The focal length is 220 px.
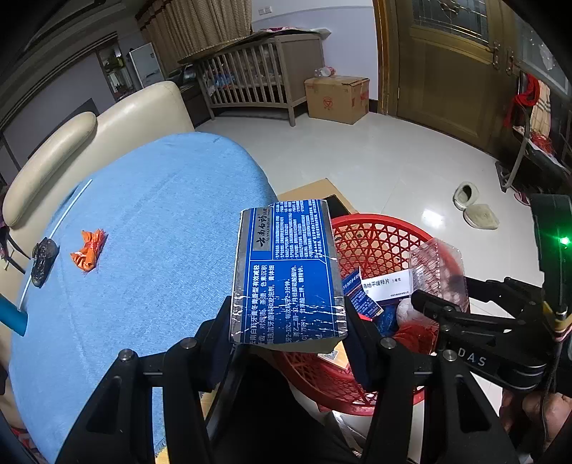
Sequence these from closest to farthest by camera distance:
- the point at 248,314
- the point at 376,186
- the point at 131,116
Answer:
the point at 248,314 → the point at 131,116 → the point at 376,186

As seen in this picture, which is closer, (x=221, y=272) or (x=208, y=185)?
(x=221, y=272)

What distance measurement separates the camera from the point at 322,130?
160.5 centimetres

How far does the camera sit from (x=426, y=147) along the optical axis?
1309 mm

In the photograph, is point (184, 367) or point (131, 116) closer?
point (184, 367)

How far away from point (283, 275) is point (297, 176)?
125.2 cm

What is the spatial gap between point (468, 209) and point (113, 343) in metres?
1.421

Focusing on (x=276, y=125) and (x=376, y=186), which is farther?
(x=276, y=125)

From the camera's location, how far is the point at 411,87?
1.338 metres

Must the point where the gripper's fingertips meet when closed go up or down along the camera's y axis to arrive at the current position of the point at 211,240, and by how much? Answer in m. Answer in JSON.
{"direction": "up", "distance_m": 0.040}

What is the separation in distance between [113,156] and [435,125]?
91.50 inches

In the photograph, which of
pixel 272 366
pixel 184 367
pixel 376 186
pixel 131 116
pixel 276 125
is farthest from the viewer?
pixel 276 125

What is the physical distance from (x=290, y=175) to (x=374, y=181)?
0.506m

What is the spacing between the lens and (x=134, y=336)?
0.174m

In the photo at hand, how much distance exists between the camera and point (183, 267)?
0.706ft

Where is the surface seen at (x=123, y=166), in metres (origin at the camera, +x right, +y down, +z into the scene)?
(-0.459, -0.222, 0.468)

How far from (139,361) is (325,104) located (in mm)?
2010

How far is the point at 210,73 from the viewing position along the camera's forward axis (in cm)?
166.7

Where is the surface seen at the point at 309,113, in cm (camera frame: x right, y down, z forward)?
(22.3, -119.7, 174.4)

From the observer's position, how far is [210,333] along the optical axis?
0.081m

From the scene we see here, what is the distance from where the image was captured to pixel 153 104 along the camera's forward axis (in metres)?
0.583

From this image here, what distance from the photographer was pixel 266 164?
1416mm

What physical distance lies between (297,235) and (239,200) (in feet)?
0.556

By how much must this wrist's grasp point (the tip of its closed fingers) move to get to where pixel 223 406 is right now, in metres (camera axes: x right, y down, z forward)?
(-0.049, 0.095, 0.004)

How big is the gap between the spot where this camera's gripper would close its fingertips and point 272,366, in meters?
0.111

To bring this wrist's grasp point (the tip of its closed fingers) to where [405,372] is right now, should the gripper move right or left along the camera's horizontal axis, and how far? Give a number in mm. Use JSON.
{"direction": "right", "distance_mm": 40}

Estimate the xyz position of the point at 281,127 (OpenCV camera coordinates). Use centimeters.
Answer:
(-3.4, -102.7, 174.1)
